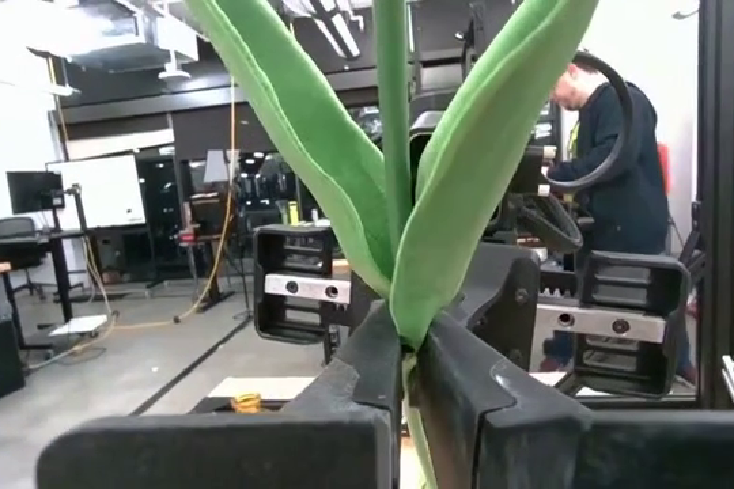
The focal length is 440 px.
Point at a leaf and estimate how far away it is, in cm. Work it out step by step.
Pixel: (469, 160)
Opposite edges: (431, 137), (511, 177)
Span in pixels = √((511 - 431)² + (177 - 137)²) = 89 px
Real span ≈ 1.8 cm
Distance from the camera = focal length · real span / span in pixels = 440 · 1.8 / 89 = 8.9 cm
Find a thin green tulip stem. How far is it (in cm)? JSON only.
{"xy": [385, 46], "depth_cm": 8.1}
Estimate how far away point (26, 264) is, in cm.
360.1
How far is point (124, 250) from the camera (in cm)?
520.5
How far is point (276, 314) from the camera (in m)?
0.224
